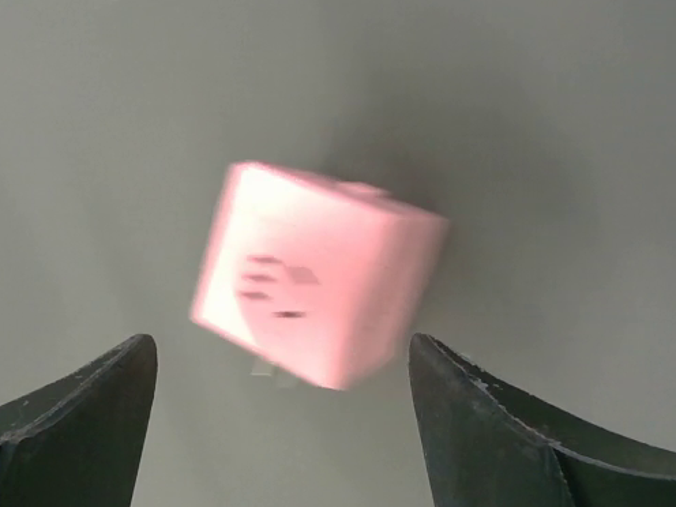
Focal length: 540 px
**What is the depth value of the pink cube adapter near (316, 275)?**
166 millimetres

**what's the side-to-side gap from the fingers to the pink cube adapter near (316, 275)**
10 millimetres to the right

